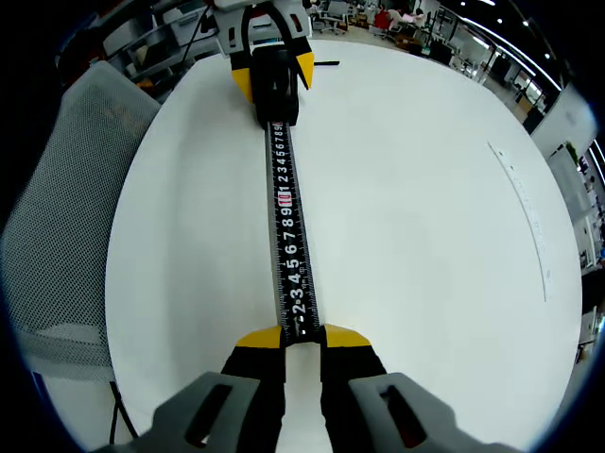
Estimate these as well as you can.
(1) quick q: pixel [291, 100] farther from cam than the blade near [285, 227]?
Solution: yes
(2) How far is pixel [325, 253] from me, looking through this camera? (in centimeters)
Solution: 14.6 centimeters
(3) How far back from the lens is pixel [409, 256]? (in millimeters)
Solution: 146 millimeters
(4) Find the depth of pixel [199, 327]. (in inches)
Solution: 4.8 inches
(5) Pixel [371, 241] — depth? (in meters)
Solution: 0.150 meters
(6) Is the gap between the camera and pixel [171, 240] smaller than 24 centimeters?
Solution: yes
